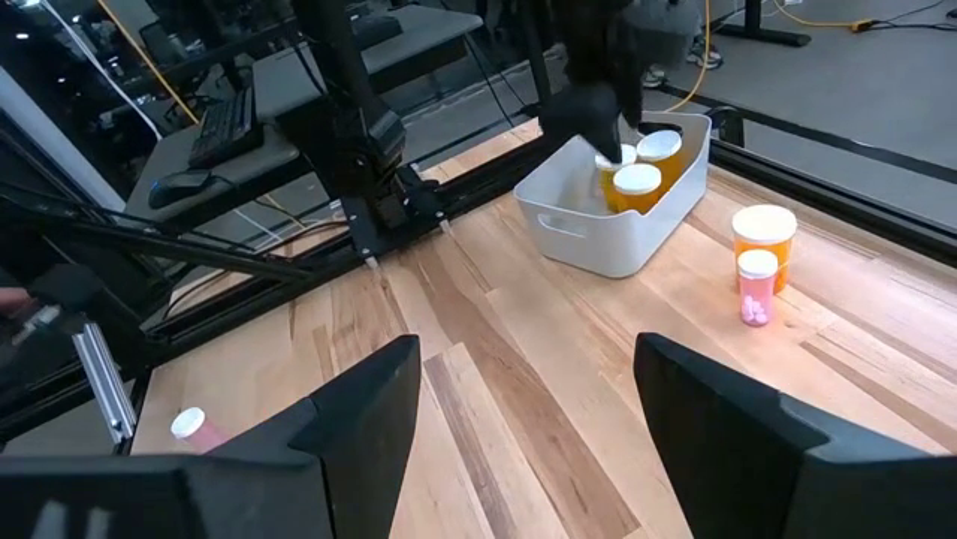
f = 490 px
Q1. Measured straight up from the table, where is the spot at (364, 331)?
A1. 0.0 cm

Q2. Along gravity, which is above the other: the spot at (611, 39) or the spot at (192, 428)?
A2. the spot at (611, 39)

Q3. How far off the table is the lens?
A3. 33.7 cm

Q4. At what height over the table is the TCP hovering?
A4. 25.3 cm

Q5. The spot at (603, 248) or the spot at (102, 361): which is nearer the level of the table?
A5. the spot at (603, 248)

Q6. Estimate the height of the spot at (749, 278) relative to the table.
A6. 5.1 cm

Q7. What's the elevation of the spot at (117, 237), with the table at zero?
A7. 16.2 cm

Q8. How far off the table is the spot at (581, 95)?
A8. 15.9 cm

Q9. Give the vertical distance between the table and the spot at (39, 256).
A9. 17.9 cm

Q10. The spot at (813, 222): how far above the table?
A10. 0.0 cm

